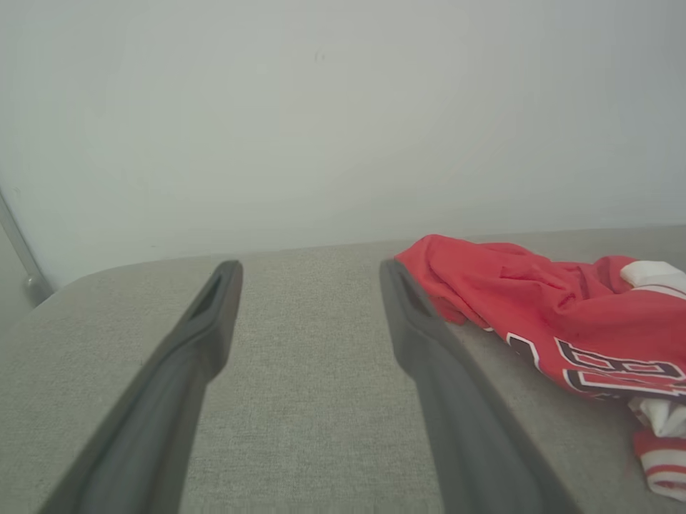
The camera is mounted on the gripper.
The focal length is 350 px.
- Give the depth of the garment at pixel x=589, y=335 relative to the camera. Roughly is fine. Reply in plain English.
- As far as I can tell, the garment at pixel x=589, y=335 is 249 millimeters from the camera.
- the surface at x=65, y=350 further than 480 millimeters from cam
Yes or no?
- No
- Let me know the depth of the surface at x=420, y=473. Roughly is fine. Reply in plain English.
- Along the camera's viewing axis, the surface at x=420, y=473 is 210 millimeters out.
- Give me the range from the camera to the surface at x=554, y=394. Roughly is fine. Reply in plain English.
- From where the picture was taken, the surface at x=554, y=394 is about 250 millimeters away.
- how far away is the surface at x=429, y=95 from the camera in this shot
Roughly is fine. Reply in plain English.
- Along the camera's viewing axis, the surface at x=429, y=95 is 582 millimeters out.
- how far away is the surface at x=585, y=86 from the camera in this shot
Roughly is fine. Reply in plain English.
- Looking through the camera, the surface at x=585, y=86 is about 581 millimeters away.
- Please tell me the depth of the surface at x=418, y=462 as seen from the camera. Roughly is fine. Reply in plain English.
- The camera is separated from the surface at x=418, y=462 by 215 millimeters.
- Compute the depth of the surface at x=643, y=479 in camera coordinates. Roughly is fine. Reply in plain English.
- The surface at x=643, y=479 lies at roughly 201 millimeters from the camera.
